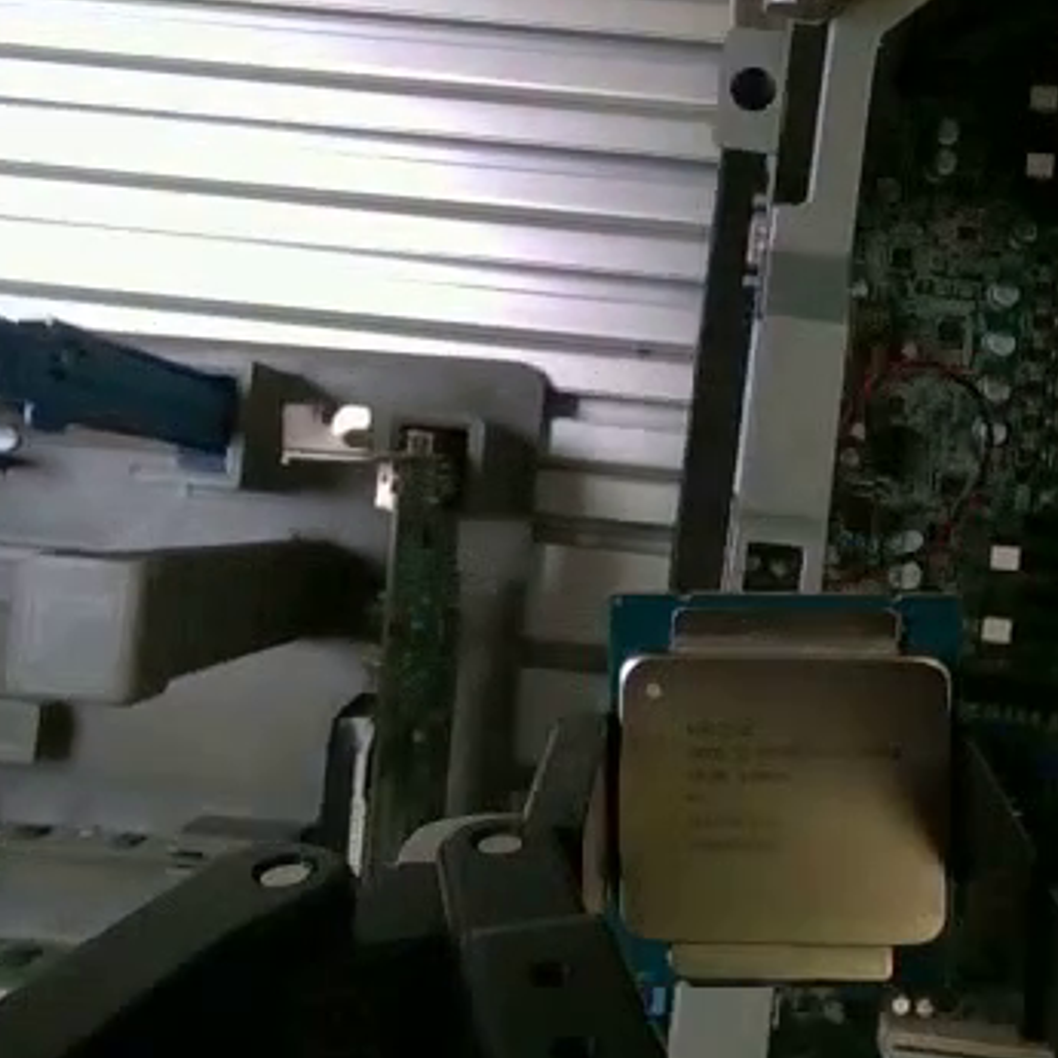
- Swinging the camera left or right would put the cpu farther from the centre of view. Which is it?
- left
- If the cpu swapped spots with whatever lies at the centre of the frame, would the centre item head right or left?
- right
